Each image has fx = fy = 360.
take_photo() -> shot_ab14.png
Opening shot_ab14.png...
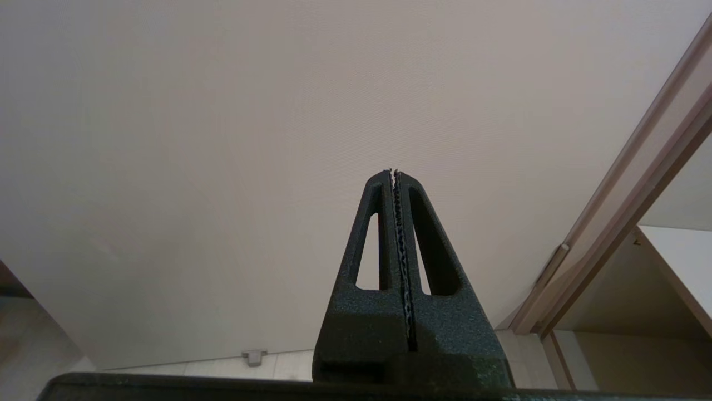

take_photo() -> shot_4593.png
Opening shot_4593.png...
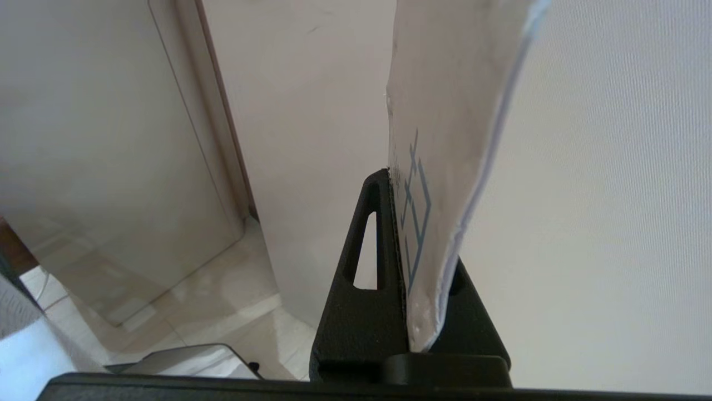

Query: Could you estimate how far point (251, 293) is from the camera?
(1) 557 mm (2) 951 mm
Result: (2) 951 mm
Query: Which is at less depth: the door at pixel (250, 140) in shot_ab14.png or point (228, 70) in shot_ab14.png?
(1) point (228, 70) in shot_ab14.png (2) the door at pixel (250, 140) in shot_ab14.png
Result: (1) point (228, 70) in shot_ab14.png
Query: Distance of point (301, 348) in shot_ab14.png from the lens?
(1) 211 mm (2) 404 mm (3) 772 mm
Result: (3) 772 mm
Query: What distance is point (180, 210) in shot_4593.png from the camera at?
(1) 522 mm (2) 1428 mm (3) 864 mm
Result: (3) 864 mm
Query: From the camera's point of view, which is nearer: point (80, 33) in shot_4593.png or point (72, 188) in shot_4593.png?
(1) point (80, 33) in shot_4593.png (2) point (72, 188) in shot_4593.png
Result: (1) point (80, 33) in shot_4593.png
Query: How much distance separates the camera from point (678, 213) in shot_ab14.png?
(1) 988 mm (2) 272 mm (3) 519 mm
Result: (3) 519 mm
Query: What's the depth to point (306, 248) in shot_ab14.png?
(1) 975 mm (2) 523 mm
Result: (2) 523 mm
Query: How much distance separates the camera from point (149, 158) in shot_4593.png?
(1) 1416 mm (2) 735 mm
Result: (2) 735 mm
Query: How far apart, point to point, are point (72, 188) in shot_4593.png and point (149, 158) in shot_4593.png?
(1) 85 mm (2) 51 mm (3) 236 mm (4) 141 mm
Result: (4) 141 mm
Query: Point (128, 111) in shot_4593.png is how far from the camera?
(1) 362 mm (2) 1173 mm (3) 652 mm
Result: (3) 652 mm
